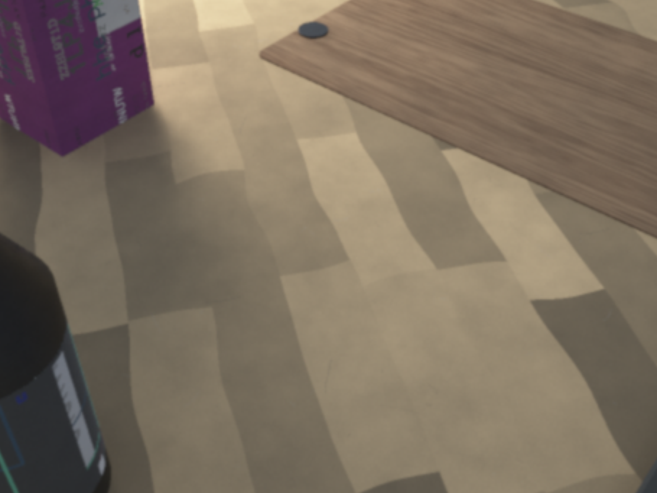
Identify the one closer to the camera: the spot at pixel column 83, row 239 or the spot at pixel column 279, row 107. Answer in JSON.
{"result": "spot at pixel column 83, row 239"}
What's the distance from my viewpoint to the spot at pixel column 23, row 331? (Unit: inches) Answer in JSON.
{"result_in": 10.2}
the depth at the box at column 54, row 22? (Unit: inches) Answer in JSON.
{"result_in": 18.4}
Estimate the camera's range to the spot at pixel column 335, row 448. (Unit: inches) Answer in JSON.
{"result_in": 14.4}
